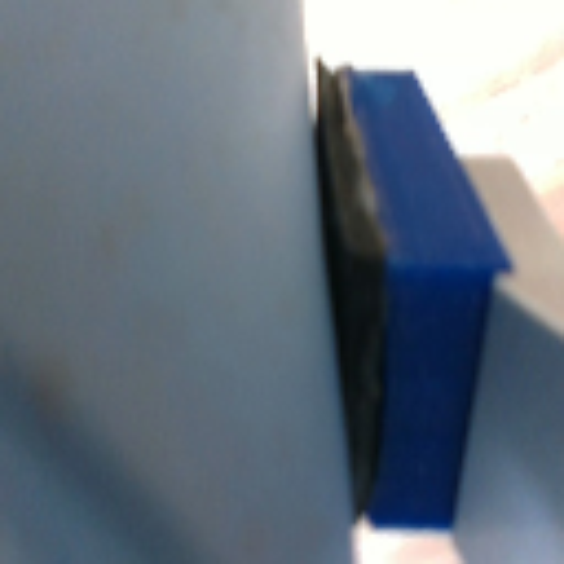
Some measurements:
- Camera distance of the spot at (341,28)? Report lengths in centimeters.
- I'd estimate 21.8 centimeters.
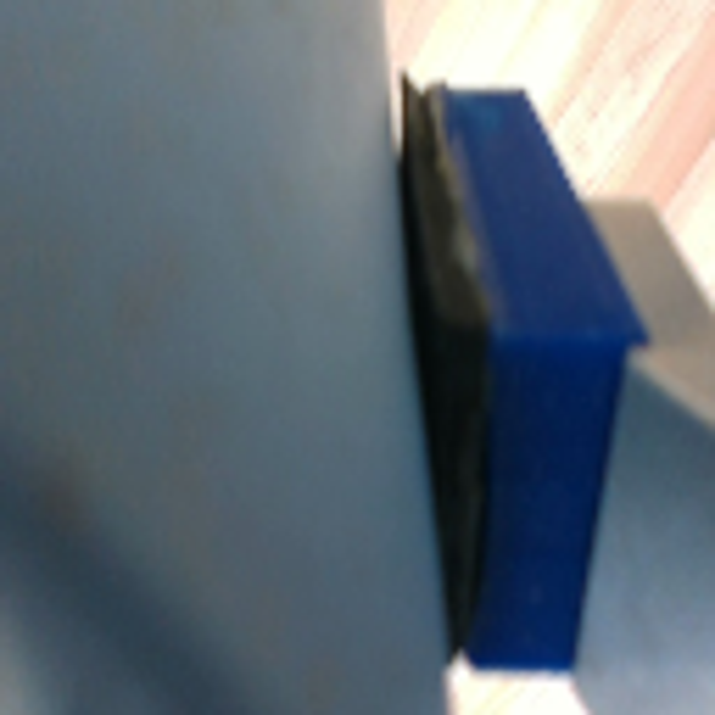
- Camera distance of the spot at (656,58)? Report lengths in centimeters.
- I'd estimate 32.4 centimeters.
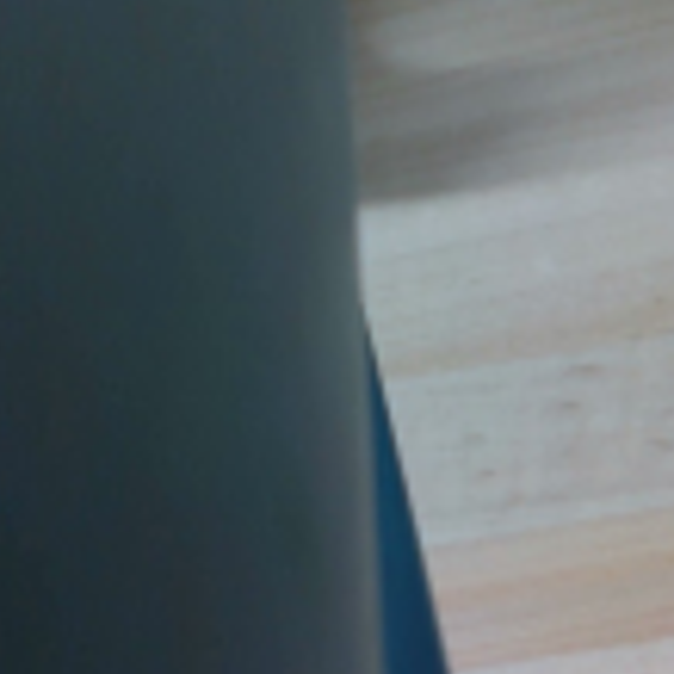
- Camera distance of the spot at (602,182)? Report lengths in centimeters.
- I'd estimate 12.3 centimeters.
